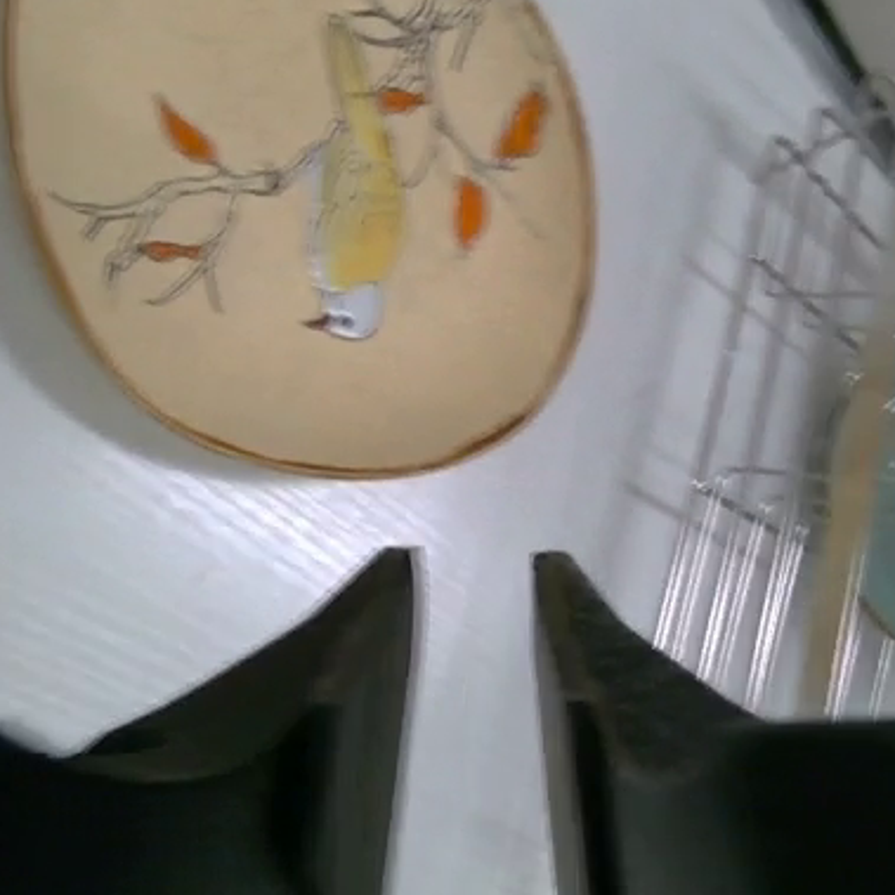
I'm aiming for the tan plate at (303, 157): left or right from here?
Left.

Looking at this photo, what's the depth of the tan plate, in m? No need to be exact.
0.28 metres.

